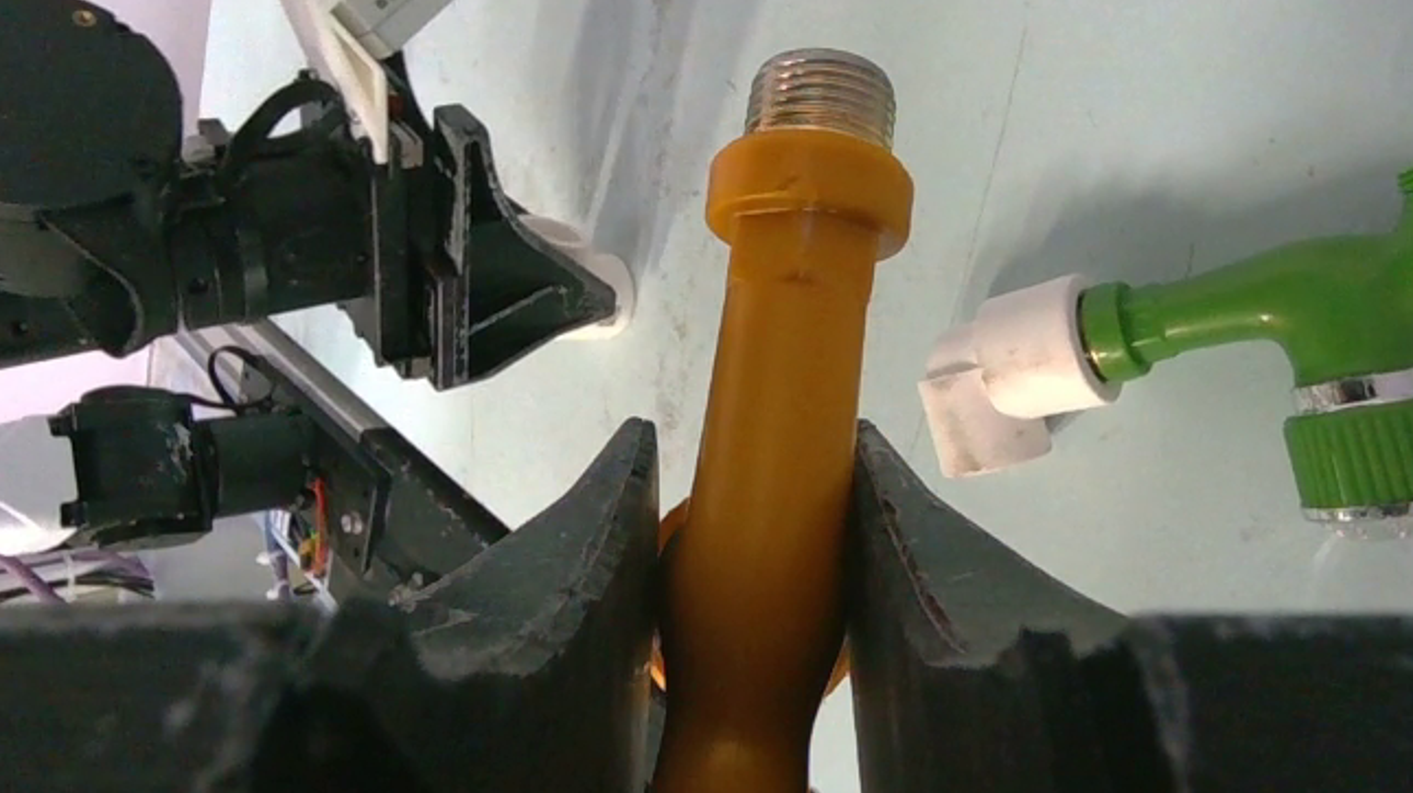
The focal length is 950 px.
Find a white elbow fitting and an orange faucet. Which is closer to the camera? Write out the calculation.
White elbow fitting: at (1011, 375), depth ≈ 26.3 cm
Orange faucet: at (809, 182), depth ≈ 11.2 cm
Depths: 11.2 < 26.3
Closer: orange faucet
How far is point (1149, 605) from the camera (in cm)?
27.6
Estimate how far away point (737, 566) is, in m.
0.106
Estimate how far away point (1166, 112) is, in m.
0.269
